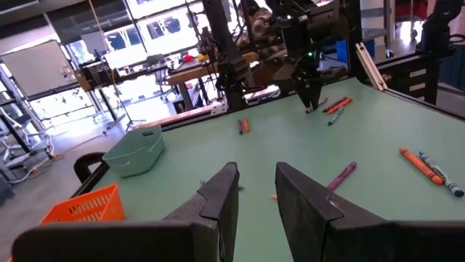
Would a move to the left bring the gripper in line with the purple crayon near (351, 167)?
no
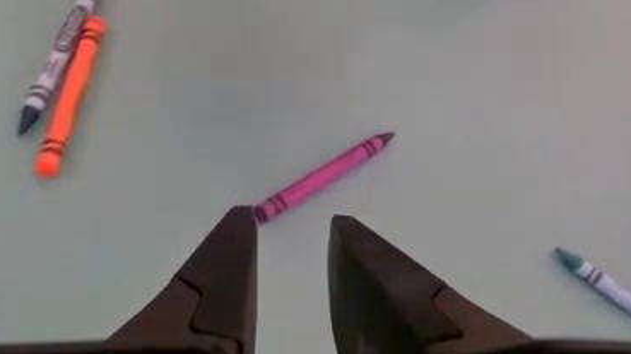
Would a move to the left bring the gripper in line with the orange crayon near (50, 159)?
yes
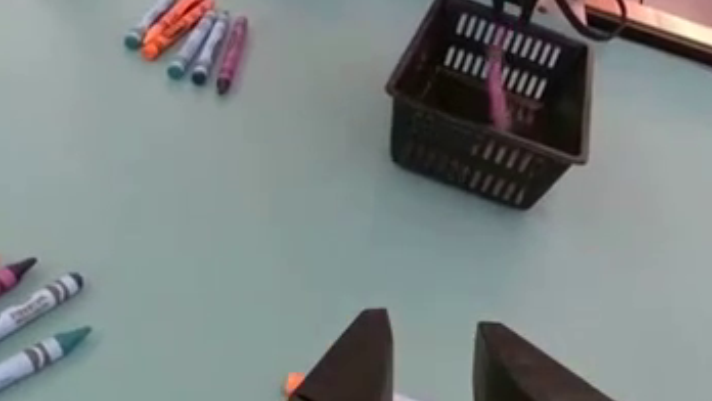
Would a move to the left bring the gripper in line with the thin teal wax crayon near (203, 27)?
yes
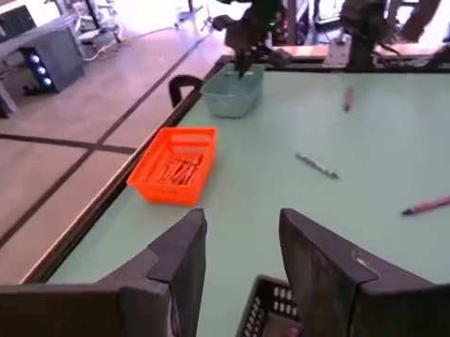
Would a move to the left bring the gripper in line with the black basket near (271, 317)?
no
